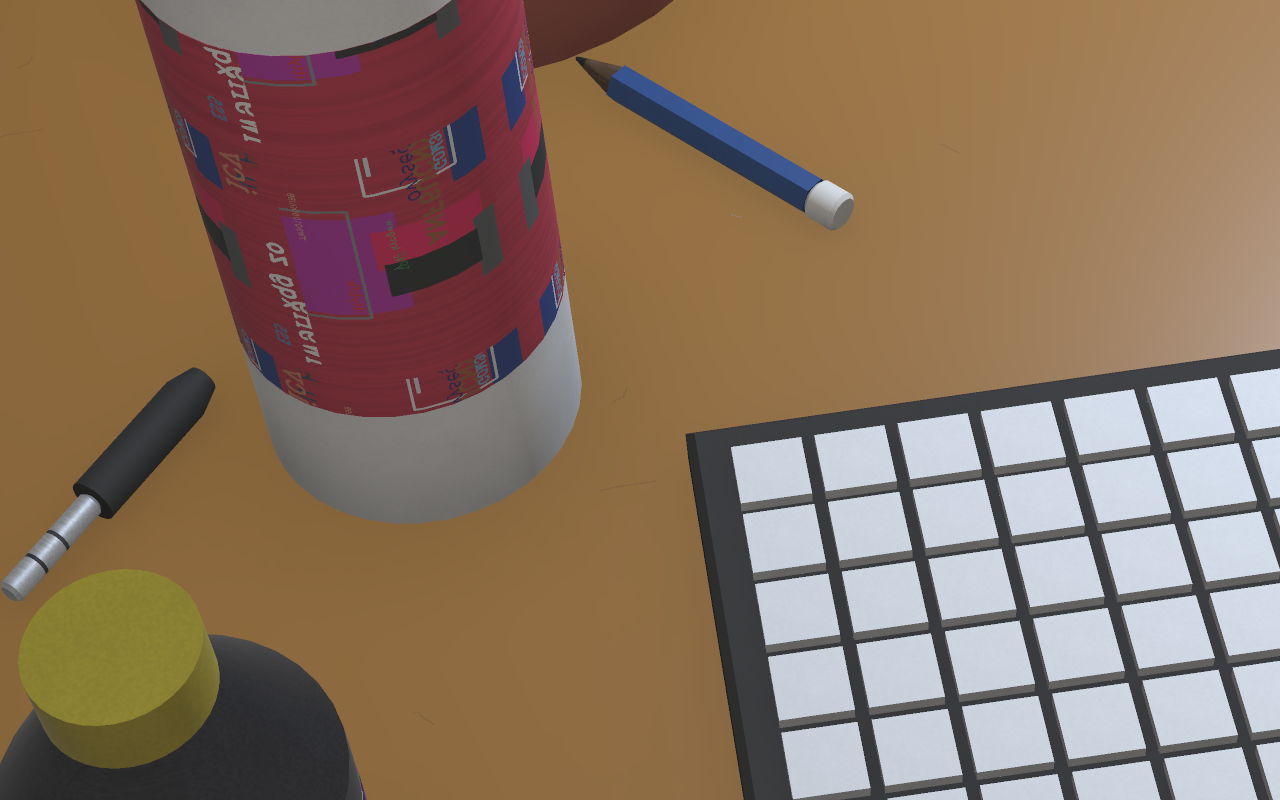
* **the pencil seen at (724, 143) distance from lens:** 68 centimetres.
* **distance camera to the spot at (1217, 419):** 60 centimetres.
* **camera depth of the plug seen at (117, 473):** 62 centimetres.
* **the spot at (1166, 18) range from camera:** 70 centimetres.
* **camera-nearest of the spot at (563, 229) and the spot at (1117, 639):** The spot at (1117, 639).
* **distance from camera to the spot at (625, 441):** 63 centimetres.
